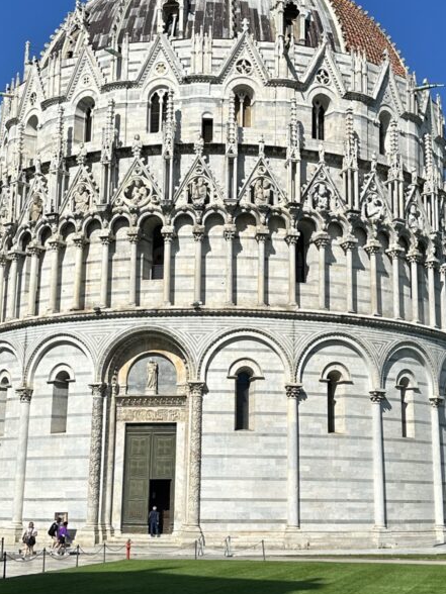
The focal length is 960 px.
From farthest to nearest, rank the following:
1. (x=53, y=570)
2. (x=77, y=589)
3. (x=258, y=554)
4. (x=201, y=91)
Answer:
(x=201, y=91) → (x=258, y=554) → (x=53, y=570) → (x=77, y=589)

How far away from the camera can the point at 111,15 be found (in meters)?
50.9

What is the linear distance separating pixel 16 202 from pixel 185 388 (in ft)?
46.0

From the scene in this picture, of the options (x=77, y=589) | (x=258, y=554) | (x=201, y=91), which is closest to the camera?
(x=77, y=589)

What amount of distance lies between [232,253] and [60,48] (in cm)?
1739

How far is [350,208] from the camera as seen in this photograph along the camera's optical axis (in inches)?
1747

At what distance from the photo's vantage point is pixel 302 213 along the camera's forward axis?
4357 centimetres

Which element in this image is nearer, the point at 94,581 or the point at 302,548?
the point at 94,581

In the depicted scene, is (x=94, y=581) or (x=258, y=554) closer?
(x=94, y=581)

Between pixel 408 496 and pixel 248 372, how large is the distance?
9544 millimetres

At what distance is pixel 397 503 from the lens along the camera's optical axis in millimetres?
43337

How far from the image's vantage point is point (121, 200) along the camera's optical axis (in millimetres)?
43901

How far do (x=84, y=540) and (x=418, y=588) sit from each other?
64.0 feet

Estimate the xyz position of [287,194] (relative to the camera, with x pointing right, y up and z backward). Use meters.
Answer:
(2.97, 4.71, -43.71)

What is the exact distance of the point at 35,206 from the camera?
1863 inches

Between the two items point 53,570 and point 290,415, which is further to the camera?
point 290,415

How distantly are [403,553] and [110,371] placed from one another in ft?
48.4

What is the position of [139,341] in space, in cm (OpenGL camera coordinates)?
(-375, -200, -4289)

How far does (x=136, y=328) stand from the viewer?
42.3 metres

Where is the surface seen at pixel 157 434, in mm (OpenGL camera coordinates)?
(-2881, -6048, -42217)

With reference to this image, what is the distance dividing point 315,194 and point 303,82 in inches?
245

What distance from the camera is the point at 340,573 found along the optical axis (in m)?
29.5

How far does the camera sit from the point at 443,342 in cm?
4796
